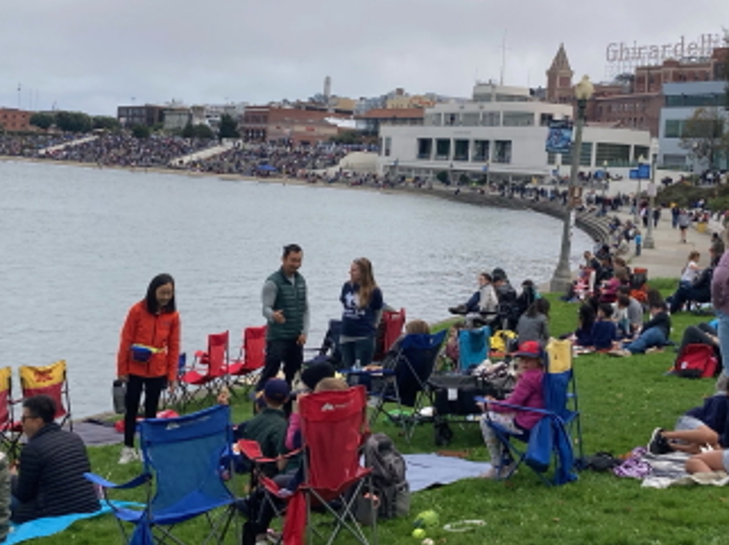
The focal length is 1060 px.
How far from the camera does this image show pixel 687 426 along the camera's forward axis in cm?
881

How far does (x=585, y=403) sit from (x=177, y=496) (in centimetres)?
626

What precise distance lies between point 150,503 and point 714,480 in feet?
13.3

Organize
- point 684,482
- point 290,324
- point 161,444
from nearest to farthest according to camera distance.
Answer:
point 161,444 → point 684,482 → point 290,324

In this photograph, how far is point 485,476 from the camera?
8.63 meters

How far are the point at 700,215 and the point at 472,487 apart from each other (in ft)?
185

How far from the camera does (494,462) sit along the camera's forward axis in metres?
8.45

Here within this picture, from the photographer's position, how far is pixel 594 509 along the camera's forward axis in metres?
7.37

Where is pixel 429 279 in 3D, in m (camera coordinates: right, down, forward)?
(2.34, 0.23, 38.02)

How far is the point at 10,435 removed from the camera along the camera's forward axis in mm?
12088

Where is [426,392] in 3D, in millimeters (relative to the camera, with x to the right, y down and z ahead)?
(674, 1274, 11373)

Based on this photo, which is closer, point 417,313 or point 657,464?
point 657,464

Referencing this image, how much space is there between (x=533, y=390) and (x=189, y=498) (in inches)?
118

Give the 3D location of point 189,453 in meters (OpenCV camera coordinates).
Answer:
(-1.09, 1.12, 6.75)

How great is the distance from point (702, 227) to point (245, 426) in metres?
50.3

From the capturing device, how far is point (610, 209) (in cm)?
7517

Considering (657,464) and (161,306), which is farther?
(161,306)

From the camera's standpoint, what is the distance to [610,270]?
22.3m

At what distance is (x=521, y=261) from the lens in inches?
1796

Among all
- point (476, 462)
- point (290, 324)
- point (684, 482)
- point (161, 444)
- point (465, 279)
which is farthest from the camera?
point (465, 279)

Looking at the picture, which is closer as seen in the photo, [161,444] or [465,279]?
[161,444]

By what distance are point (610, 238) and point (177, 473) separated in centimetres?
4477

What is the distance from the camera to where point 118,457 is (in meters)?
11.2
